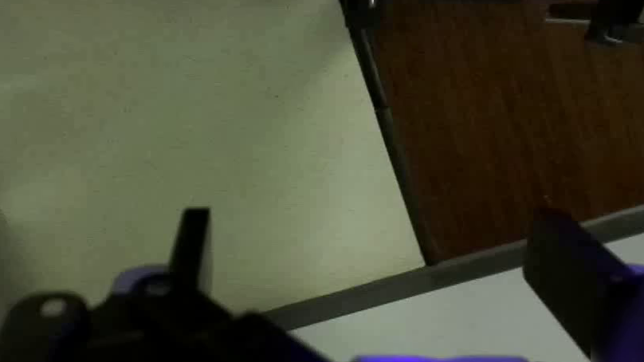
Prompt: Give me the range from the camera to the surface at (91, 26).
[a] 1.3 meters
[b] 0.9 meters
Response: [a] 1.3 meters

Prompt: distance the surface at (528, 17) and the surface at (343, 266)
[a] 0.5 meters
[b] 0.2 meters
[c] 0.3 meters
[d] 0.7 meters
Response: [d] 0.7 meters

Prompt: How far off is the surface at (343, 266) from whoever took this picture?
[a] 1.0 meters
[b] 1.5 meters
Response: [b] 1.5 meters

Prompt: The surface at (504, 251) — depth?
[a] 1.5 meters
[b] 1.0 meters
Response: [a] 1.5 meters

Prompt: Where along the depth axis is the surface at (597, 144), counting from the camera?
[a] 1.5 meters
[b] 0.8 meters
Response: [a] 1.5 meters

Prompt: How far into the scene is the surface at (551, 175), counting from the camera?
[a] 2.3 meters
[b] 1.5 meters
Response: [b] 1.5 meters

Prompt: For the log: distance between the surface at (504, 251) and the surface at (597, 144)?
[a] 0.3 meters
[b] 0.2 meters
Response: [a] 0.3 meters

